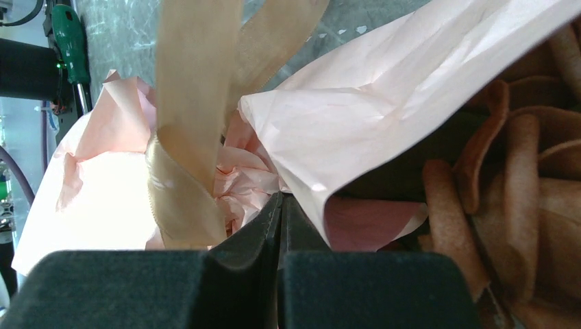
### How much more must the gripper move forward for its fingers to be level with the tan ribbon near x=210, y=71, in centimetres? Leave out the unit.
1.7

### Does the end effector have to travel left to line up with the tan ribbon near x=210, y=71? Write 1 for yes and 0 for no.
1

